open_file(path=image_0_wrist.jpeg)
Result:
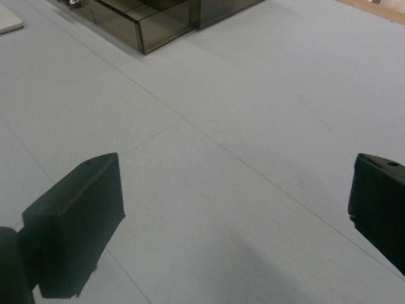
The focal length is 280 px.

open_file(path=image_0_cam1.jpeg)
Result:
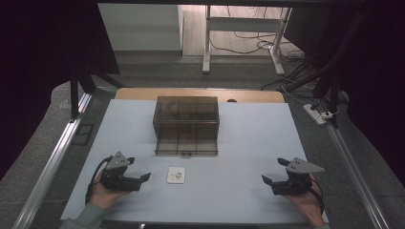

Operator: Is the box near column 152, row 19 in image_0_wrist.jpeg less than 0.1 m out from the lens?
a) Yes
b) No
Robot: b
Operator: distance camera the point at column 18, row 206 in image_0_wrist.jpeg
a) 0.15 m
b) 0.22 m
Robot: a
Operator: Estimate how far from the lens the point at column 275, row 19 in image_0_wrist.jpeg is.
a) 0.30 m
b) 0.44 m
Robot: a
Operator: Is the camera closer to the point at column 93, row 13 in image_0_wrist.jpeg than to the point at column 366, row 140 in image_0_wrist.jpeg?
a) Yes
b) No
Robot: b
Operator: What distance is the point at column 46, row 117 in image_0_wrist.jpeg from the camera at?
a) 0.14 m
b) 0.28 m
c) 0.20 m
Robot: c
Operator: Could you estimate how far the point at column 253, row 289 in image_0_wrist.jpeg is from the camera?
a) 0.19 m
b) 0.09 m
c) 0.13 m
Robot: c
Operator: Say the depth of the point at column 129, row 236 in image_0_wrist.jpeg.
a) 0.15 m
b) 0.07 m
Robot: a
